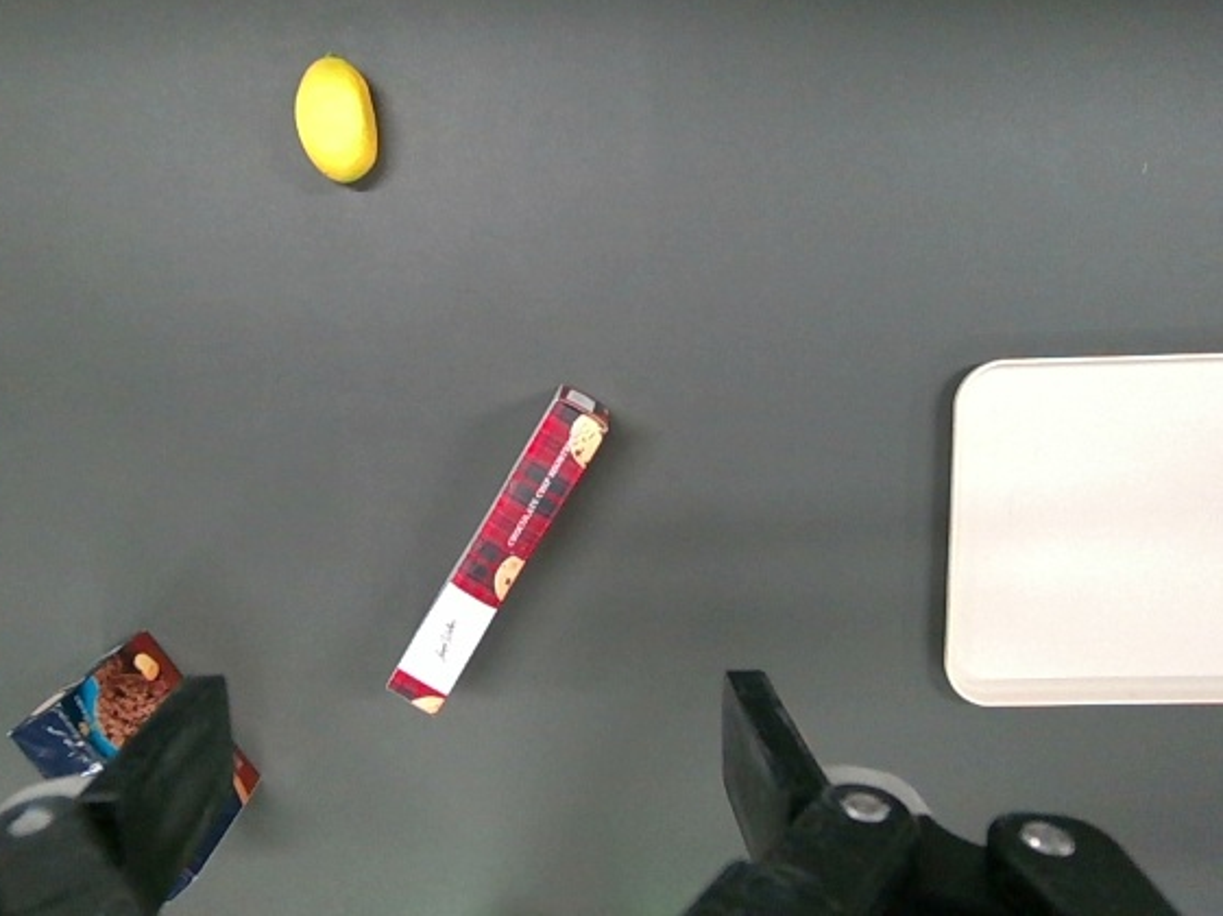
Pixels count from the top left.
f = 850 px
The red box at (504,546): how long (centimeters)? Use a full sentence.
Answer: The estimated length of the red box at (504,546) is 24.4 cm.
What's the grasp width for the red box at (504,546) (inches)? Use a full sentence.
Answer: To grasp the red box at (504,546), the gripper must open about 1.6 in.
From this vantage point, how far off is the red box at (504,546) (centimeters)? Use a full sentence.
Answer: Looking through the camera, the red box at (504,546) is about 56.3 cm away.
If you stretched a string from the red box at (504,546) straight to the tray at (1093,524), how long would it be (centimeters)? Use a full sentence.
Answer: Measured in 3D, the distance from the red box at (504,546) to the tray at (1093,524) is 44.0 cm.
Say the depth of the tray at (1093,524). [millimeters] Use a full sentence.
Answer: Seen from the camera, the tray at (1093,524) lies at a depth of 624 mm.
